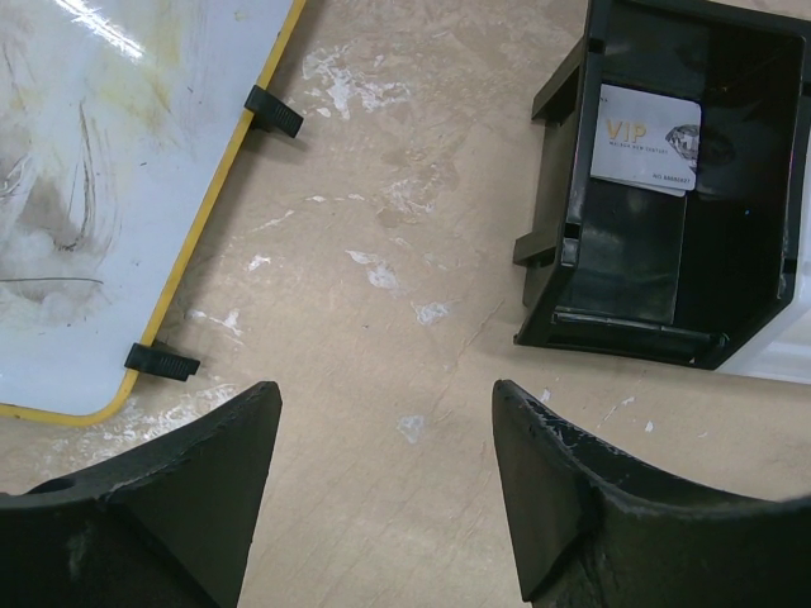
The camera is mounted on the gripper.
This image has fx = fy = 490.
Give the depth of the loose card relative to the camera. [metres] Roughly is fine. Number only.
0.31

Estimate the left/right move needed to align the gripper with the loose card. [metres] Roughly is fine.
right by 0.15

